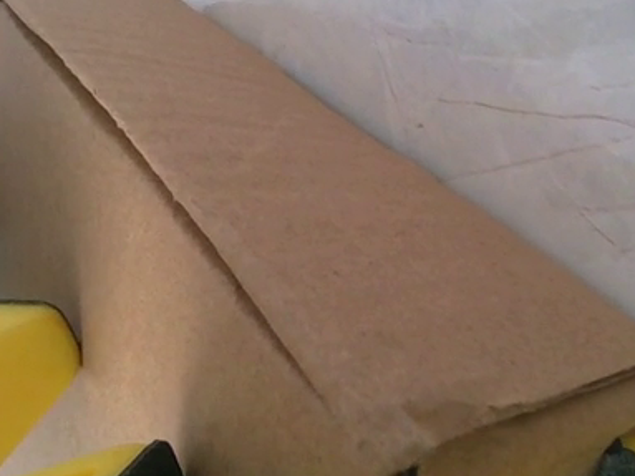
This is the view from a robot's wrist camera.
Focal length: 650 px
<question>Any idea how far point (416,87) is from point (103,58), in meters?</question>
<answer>Approximately 0.064 meters.</answer>
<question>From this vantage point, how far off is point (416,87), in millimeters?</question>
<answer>Estimated at 124 millimeters.</answer>
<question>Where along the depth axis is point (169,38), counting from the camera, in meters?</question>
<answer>Around 0.156 meters.</answer>
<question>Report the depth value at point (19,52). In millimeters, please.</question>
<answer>Close to 151 millimeters.</answer>
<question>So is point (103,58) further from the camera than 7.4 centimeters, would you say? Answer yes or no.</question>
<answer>Yes.</answer>
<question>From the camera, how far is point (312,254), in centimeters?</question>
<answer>It's roughly 9.4 centimeters from the lens.</answer>
